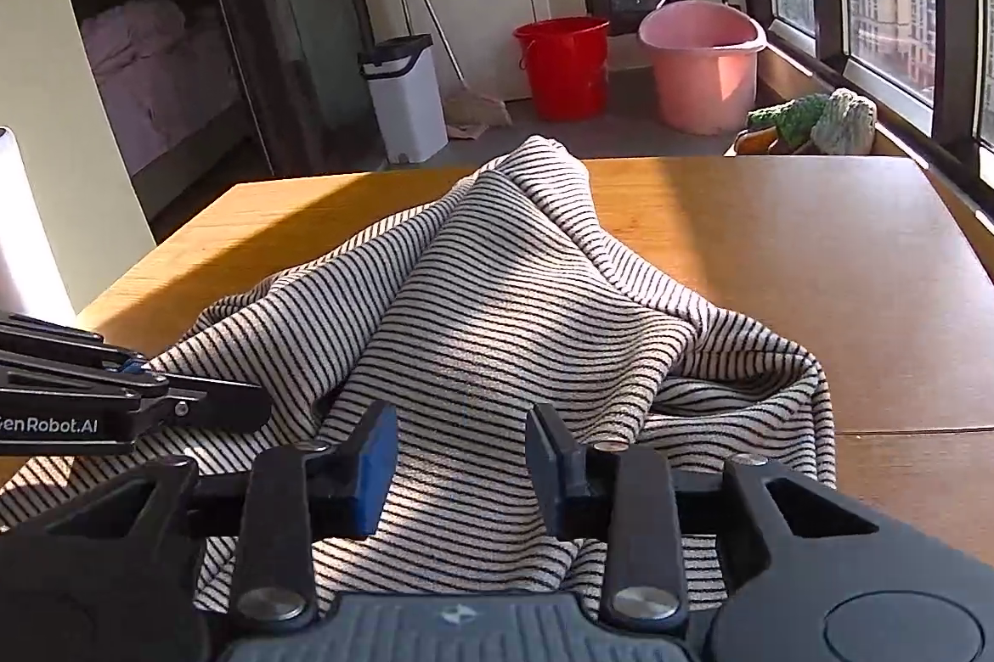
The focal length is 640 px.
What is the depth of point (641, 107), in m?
2.121
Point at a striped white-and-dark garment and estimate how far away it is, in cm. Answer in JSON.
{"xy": [490, 300], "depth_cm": 25.0}
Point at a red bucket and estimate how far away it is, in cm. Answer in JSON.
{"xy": [561, 52], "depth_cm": 202.8}
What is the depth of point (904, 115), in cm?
109.8
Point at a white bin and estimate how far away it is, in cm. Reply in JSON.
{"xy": [400, 67], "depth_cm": 188.3}
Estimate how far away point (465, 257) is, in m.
0.264
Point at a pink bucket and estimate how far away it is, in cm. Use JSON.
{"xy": [697, 105], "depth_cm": 179.9}
